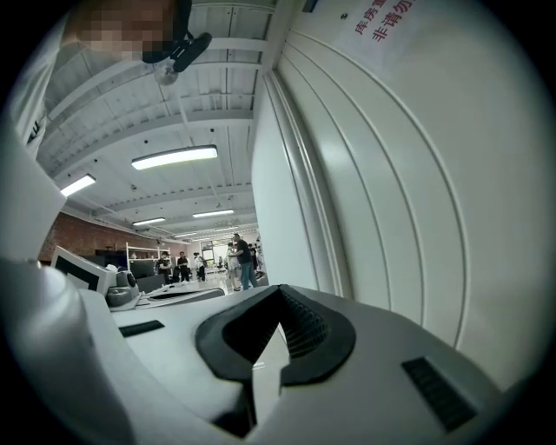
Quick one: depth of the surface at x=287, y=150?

roughly 48.3 centimetres

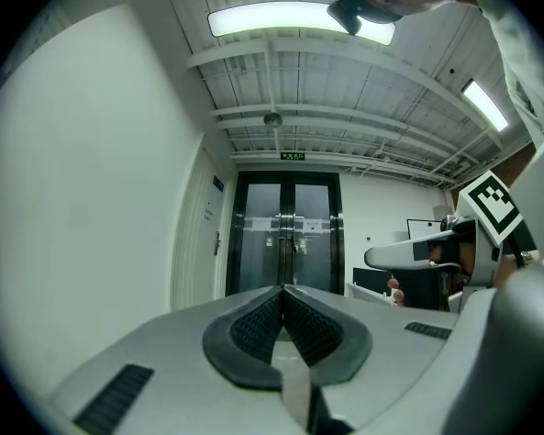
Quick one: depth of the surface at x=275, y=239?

roughly 227.1 centimetres

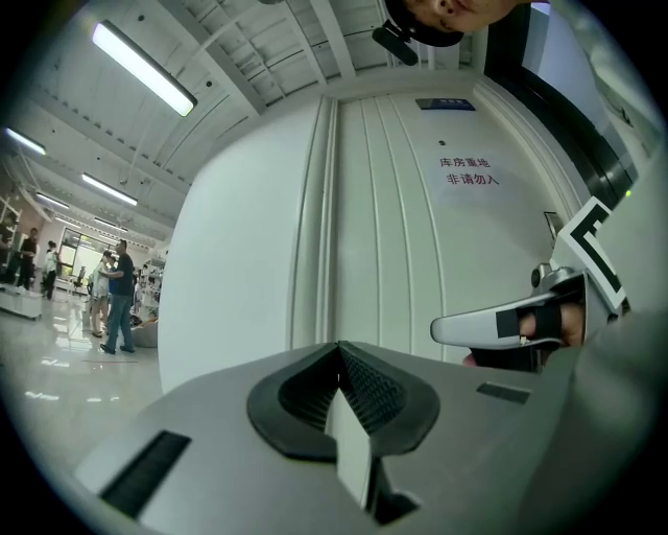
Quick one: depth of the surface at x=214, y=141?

roughly 124.0 centimetres

